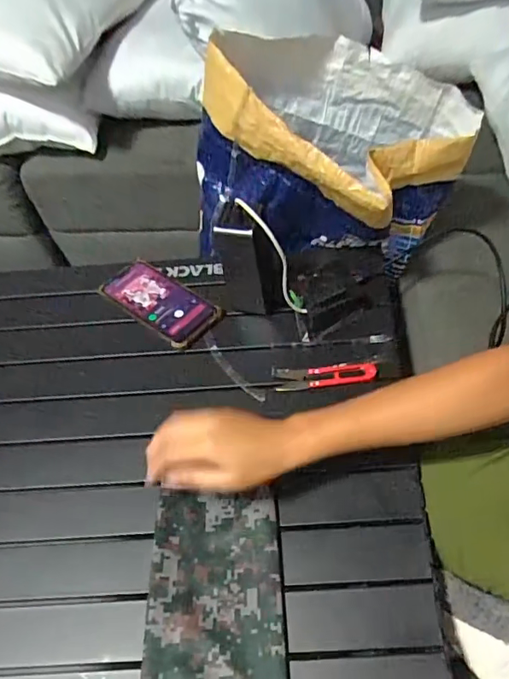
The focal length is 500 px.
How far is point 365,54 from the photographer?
66.3cm

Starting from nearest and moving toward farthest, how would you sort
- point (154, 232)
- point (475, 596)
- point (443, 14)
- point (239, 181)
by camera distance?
point (475, 596) < point (239, 181) < point (443, 14) < point (154, 232)

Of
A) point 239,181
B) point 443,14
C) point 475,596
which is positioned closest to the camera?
point 475,596

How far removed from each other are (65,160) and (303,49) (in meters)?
0.533

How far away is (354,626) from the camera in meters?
0.404

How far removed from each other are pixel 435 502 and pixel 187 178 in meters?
0.750

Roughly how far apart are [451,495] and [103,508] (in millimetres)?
363

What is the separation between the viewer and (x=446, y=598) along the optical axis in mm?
434

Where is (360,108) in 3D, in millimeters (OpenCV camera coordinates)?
(148, -306, 721)

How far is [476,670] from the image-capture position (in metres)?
0.409

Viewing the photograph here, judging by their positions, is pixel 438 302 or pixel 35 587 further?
pixel 438 302

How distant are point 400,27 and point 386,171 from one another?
49.6cm

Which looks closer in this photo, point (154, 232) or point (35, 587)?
point (35, 587)

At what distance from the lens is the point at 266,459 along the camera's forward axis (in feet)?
1.432

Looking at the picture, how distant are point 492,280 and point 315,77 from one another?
362mm

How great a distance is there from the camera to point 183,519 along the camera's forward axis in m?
0.486

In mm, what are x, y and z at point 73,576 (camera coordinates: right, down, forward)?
(-176, 233, 475)

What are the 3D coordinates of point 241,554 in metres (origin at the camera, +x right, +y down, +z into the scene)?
(-0.013, 0.209, 0.457)

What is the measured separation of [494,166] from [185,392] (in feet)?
2.128

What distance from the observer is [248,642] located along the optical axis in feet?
1.334

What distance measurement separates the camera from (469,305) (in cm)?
71.5

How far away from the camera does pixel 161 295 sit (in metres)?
0.697

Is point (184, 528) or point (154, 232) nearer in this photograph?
point (184, 528)
